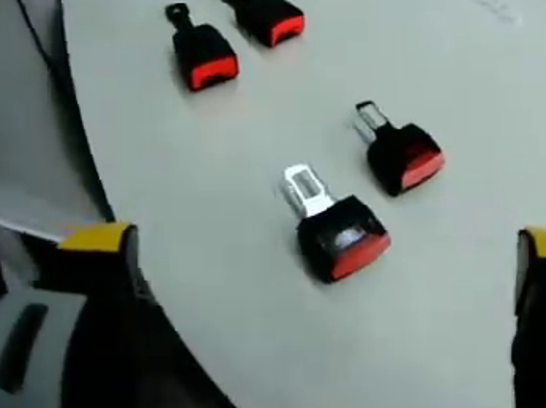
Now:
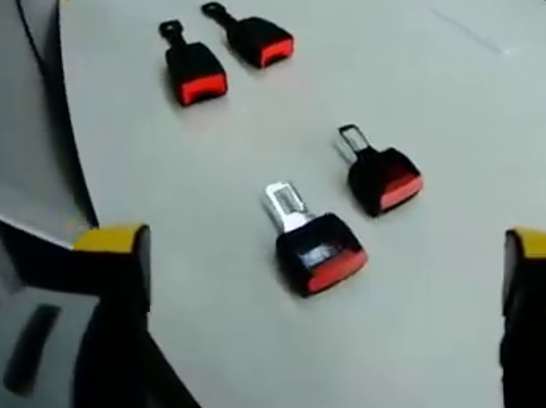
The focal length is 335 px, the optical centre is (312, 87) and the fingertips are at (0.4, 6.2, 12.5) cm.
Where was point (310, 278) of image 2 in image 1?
[333, 264]
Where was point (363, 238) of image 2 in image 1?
[386, 221]
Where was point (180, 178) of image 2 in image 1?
[193, 167]
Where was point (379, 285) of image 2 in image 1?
[402, 269]
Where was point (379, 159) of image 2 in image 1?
[399, 137]
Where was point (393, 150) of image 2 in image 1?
[413, 126]
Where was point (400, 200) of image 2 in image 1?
[421, 179]
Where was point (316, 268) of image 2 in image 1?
[339, 254]
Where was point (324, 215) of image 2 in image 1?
[345, 198]
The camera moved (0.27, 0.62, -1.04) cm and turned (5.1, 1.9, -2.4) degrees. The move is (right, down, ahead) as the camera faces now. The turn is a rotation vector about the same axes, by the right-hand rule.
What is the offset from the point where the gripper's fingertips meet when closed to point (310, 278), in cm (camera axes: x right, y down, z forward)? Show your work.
Match in image 1: (333, 264)
Lens distortion: too large to triangulate
Estimated depth ≈ 18.4 cm
Right of the camera ≈ -0.2 cm
Down from the camera ≈ 11.9 cm
Offset = (right, down, depth) - fingertips = (-0.2, 11.9, 18.4) - (0.4, 6.2, 12.5) = (-0.6, 5.7, 5.9) cm
Between the fingers? no
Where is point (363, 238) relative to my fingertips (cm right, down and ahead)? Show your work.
Match in image 1: (386, 221)
Lens distortion: too large to triangulate
Estimated depth ≈ 23.1 cm
Right of the camera ≈ 3.8 cm
Down from the camera ≈ 11.4 cm
Offset = (right, down, depth) - fingertips = (3.8, 11.4, 23.1) - (0.4, 6.2, 12.5) = (3.4, 5.2, 10.6) cm
Between the fingers? no
